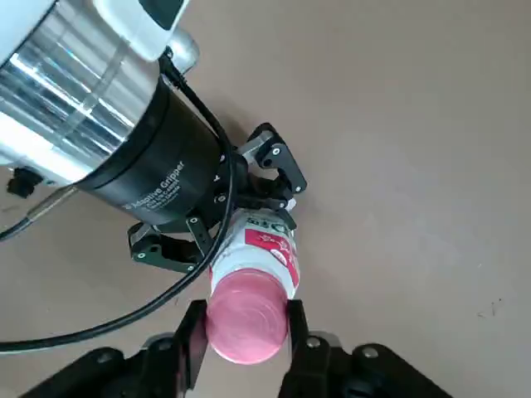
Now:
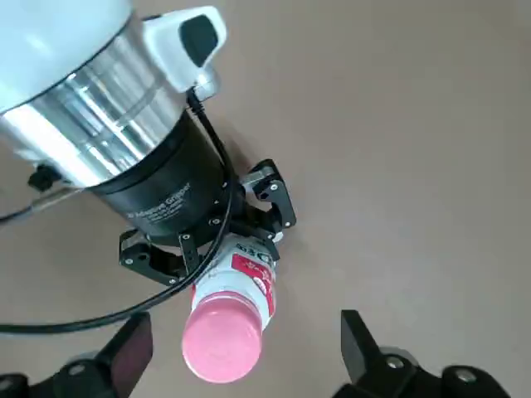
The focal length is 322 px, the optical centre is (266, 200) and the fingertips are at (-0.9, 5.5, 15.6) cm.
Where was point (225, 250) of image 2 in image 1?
[236, 227]
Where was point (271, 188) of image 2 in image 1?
[273, 153]
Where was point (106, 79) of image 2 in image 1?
[57, 53]
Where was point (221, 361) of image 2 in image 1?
[249, 342]
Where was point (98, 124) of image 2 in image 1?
[63, 109]
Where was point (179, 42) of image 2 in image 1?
[138, 3]
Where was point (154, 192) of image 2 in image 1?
[146, 177]
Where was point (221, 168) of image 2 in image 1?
[215, 140]
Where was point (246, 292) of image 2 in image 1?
[264, 266]
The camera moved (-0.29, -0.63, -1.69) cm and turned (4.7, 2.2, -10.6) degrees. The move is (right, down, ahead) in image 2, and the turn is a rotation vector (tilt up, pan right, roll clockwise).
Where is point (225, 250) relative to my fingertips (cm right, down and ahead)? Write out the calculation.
Same point in image 1: (236, 227)
Lens distortion: small
With the camera's turn undone = (236, 227) rotated by (-4.7, -2.2, 10.6) degrees = (216, 247)
Shift in x = 216 - 225 = -9 px, too small to triangulate
Depth by eye ≈ 23.7 cm
Right of the camera = (x - centre x) × depth / focal length = (225 - 266) × 23.7 / 322 = -3.0 cm
Down from the camera = (y - centre y) × depth / focal length = (250 - 200) × 23.7 / 322 = 3.7 cm
From the fingertips = (right, down, depth) - fingertips = (-3.0, 3.7, 23.7) - (-0.9, 5.5, 15.6) = (-2.1, -1.8, 8.1) cm
Is that point where the fingertips would close? no
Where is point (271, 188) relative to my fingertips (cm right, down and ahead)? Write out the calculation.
Same point in image 1: (273, 153)
Lens distortion: small
With the camera's turn undone = (273, 153) rotated by (-4.7, -2.2, 10.6) degrees = (267, 181)
Shift in y = 181 - 188 = -7 px, too small to triangulate
Depth by eye ≈ 24.3 cm
Right of the camera = (x - centre x) × depth / focal length = (271 - 266) × 24.3 / 322 = 0.4 cm
Down from the camera = (y - centre y) × depth / focal length = (188 - 200) × 24.3 / 322 = -0.9 cm
From the fingertips = (right, down, depth) - fingertips = (0.4, -0.9, 24.3) - (-0.9, 5.5, 15.6) = (1.3, -6.4, 8.7) cm
Is that point where the fingertips would close? no
